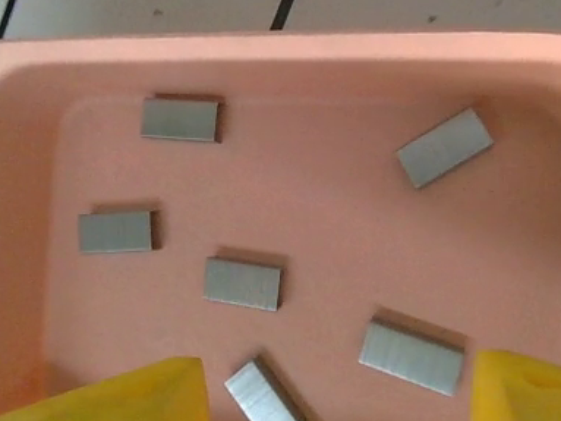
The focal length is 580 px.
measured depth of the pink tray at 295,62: 14 cm
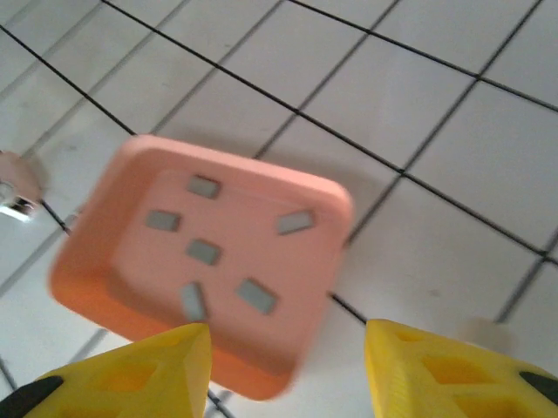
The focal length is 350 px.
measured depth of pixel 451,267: 22 cm
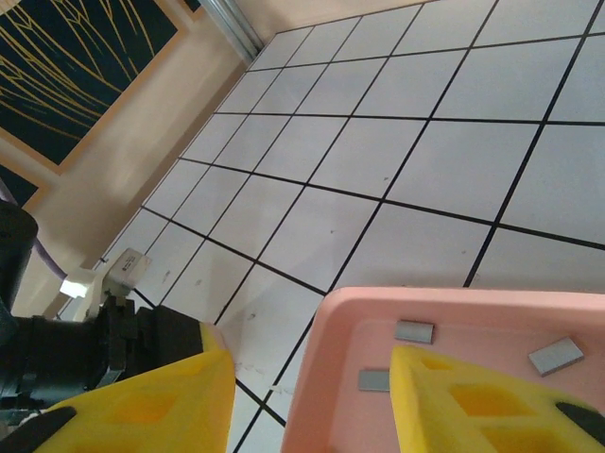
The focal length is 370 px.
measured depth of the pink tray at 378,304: 26 cm
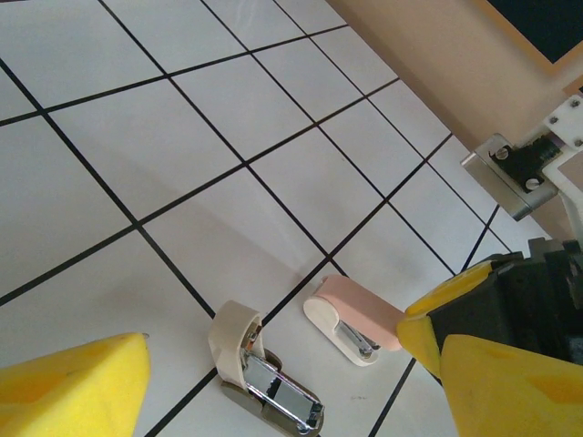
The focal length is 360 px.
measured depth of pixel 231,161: 29 cm
